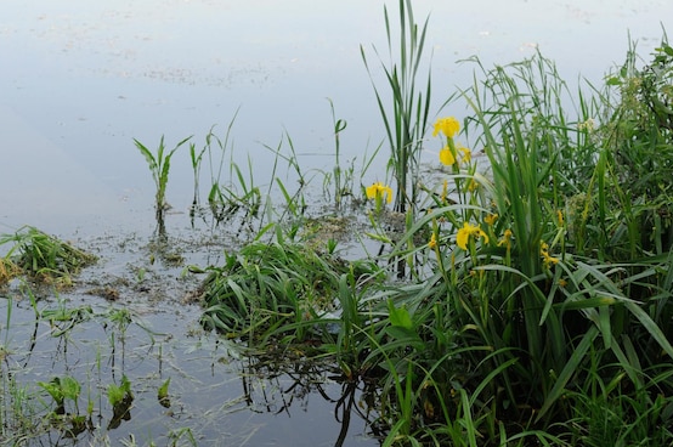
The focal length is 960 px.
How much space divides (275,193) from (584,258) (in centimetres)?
241

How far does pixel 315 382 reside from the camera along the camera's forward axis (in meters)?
3.02

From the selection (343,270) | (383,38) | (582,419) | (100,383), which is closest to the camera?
(582,419)

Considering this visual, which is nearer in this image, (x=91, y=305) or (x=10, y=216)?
(x=91, y=305)

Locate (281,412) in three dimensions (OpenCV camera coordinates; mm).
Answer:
(-166, 567, 2873)

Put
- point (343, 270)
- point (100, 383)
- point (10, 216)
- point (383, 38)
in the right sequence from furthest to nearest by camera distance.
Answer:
1. point (383, 38)
2. point (10, 216)
3. point (343, 270)
4. point (100, 383)

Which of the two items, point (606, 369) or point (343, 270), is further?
point (343, 270)

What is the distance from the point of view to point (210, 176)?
15.9ft

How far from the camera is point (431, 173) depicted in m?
4.94

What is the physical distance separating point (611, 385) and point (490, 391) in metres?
0.40

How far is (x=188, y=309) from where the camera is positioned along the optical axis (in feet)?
11.4

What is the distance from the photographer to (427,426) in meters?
2.66

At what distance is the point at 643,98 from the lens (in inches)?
112

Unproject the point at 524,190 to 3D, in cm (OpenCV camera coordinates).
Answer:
(50, -9, 254)

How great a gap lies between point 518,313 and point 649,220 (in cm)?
54

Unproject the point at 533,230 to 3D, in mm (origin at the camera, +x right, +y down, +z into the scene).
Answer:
(506, 17, 2466)

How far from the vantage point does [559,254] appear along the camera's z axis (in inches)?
105

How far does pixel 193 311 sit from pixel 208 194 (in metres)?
1.30

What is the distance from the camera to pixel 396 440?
8.60ft

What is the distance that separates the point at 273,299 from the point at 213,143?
2.09 meters

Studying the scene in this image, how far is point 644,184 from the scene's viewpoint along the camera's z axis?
9.62 feet

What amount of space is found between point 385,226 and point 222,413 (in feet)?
5.55

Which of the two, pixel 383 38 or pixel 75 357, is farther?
pixel 383 38
